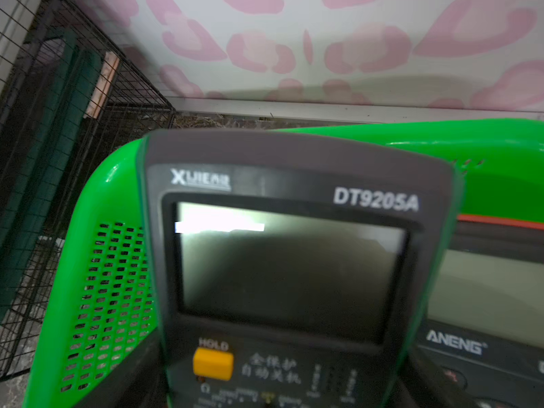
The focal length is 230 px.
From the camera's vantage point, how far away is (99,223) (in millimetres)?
205

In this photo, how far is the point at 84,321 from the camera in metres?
0.193

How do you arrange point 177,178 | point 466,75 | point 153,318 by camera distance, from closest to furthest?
point 177,178 < point 466,75 < point 153,318

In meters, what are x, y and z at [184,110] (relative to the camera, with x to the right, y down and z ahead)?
(-0.127, -0.126, 0.333)

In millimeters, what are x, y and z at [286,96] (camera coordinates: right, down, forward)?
(19, -127, 290)

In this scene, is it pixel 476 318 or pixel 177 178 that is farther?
pixel 476 318

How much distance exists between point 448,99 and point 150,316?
37.7 cm

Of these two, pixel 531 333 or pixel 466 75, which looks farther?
pixel 466 75

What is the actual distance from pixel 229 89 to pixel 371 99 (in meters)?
0.179

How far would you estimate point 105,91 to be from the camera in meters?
0.239

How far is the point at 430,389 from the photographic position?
0.065m

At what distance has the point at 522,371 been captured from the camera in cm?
10.1

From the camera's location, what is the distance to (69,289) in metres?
0.188

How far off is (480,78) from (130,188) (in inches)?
13.15

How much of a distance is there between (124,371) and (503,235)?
0.174 m

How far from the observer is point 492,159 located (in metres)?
0.137

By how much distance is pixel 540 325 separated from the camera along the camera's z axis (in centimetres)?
10.4

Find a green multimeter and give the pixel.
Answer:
(285,265)
